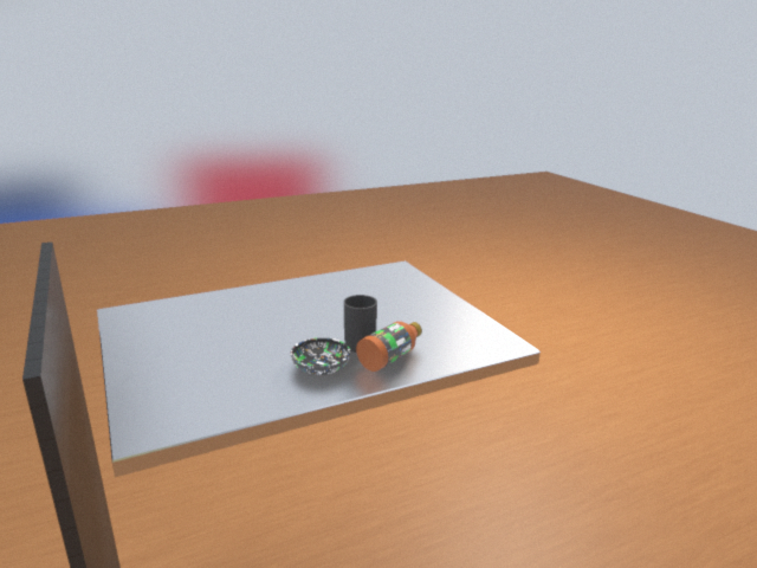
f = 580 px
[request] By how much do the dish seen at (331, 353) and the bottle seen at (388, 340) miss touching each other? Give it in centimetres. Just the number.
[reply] 1.2
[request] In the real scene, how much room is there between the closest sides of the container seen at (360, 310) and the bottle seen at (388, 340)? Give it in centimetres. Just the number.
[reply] 1.2
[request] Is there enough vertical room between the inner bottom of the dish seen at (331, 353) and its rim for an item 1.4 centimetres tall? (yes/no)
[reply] Yes.
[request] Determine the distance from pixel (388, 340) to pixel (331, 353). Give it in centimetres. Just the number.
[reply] 12.5
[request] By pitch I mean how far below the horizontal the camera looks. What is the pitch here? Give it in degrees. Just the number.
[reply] 23
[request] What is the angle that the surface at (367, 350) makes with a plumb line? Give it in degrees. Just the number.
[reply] 0
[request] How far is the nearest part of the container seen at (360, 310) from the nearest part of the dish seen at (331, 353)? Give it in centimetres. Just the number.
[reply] 1.7
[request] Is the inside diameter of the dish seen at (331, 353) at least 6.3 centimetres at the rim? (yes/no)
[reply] Yes.
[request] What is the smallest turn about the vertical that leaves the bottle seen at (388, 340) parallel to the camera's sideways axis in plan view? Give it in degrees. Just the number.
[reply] 50
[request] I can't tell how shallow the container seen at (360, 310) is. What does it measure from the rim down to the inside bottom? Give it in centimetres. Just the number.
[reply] 9.1
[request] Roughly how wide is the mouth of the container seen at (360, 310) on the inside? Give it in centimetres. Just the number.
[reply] 5.8
